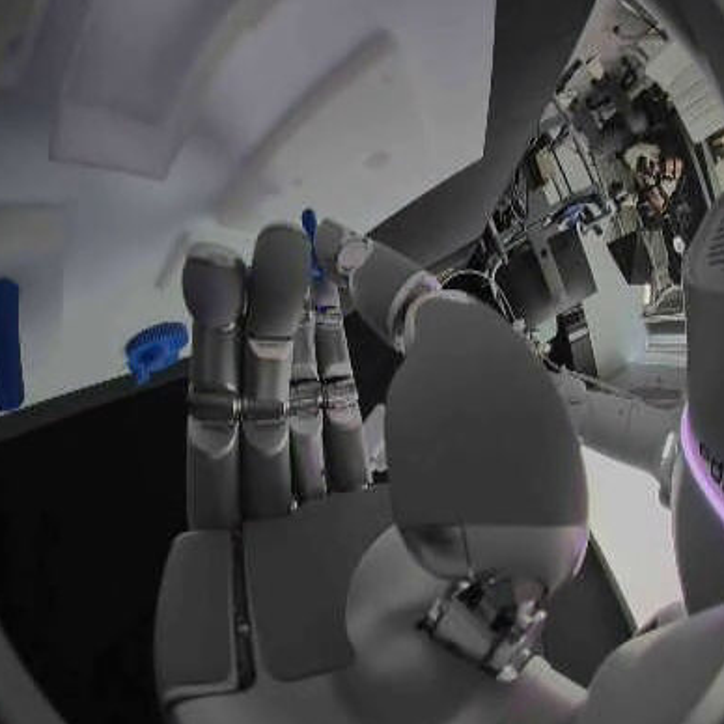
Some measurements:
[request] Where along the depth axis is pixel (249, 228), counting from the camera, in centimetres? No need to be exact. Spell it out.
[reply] fourteen centimetres
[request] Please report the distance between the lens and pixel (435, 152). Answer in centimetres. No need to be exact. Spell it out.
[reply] fifteen centimetres
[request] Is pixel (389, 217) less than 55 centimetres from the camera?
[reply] yep
